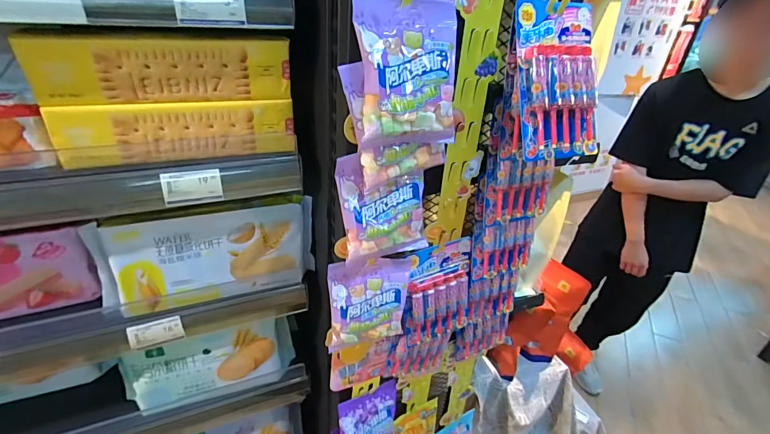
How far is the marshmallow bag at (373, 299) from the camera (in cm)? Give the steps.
Edges: (370, 259), (370, 340)
Physical span ≈ 11.4 cm
Apparent span = 340 − 259 = 81 px
Focal length ≈ 370 px
Distance = focal length × physical span / apparent span = 370 × 11.4 / 81 = 52.1 cm
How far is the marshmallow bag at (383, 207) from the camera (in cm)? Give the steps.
Edges: (358, 153), (358, 259)
Physical span ≈ 13.0 cm
Apparent span = 259 − 153 = 106 px
Distance = focal length × physical span / apparent span = 370 × 13.0 / 106 = 45.4 cm
